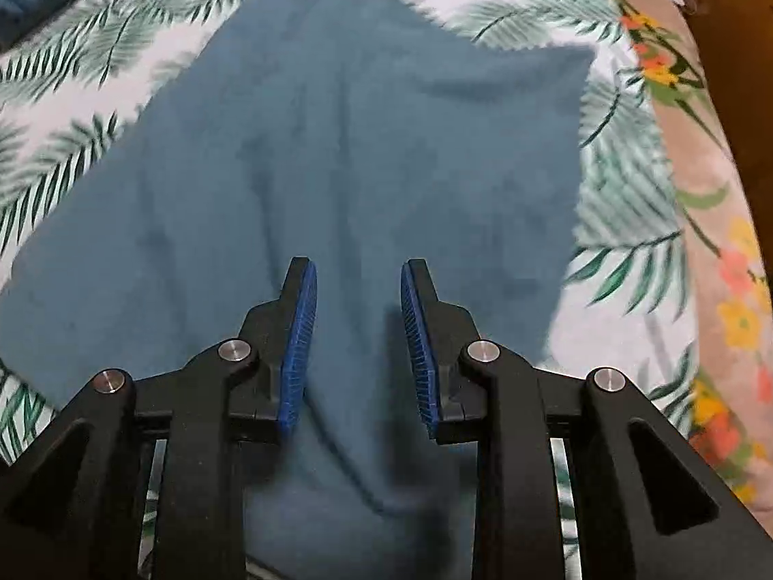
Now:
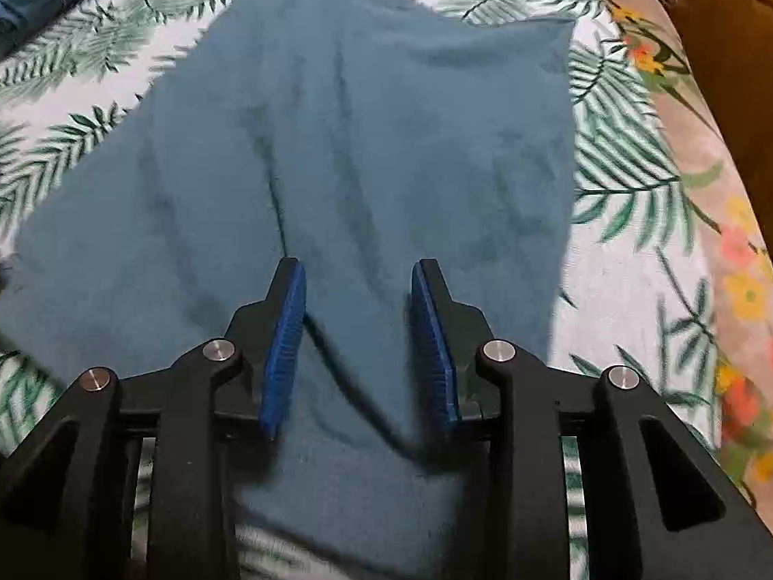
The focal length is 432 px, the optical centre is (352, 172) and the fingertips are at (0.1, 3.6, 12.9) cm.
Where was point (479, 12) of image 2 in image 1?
[494, 31]
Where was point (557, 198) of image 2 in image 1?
[554, 255]
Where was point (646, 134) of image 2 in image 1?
[653, 183]
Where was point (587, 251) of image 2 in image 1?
[579, 312]
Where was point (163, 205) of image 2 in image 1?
[157, 236]
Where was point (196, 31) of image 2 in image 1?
[201, 35]
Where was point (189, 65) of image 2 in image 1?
[189, 78]
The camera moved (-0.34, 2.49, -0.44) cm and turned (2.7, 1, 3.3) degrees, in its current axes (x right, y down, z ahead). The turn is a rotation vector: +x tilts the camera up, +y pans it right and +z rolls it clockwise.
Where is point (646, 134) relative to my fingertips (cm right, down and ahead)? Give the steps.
Match in image 1: (653, 183)
Lens distortion: too large to triangulate
Depth ≈ 18.9 cm
Right of the camera ≈ 15.6 cm
Down from the camera ≈ -2.0 cm
Offset = (right, down, depth) - fingertips = (15.6, -2.0, 18.9) - (0.1, 3.6, 12.9) = (15.5, -5.6, 6.0) cm
Between the fingers? no
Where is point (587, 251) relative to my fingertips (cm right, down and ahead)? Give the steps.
Match in image 1: (579, 312)
Lens distortion: too large to triangulate
Depth ≈ 14.6 cm
Right of the camera ≈ 9.0 cm
Down from the camera ≈ 3.0 cm
Offset = (right, down, depth) - fingertips = (9.0, 3.0, 14.6) - (0.1, 3.6, 12.9) = (8.9, -0.6, 1.7) cm
Between the fingers? no
